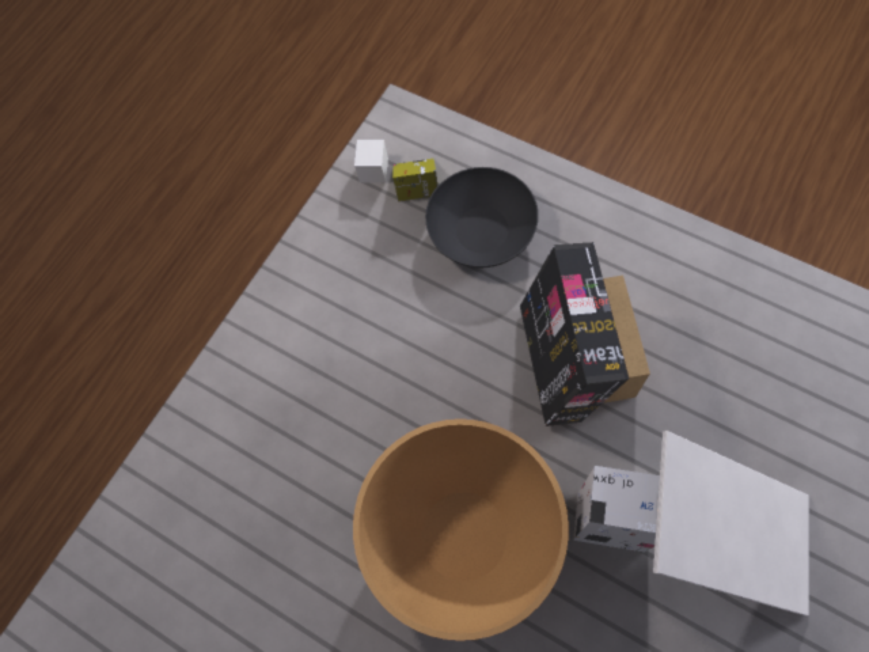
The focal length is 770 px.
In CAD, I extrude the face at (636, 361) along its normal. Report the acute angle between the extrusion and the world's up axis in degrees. 0 degrees
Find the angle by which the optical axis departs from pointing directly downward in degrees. 22 degrees
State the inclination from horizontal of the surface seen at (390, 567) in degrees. 59 degrees
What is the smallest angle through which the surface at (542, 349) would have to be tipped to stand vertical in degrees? 12 degrees
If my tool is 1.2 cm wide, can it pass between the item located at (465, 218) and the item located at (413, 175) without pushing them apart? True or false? false
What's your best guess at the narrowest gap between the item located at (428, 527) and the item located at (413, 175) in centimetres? 26.5 cm
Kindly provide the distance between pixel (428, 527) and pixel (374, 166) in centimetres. 36.4 cm
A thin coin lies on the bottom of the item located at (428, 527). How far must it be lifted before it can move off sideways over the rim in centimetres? 8.2 cm
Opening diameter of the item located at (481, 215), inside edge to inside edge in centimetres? 10.9 cm
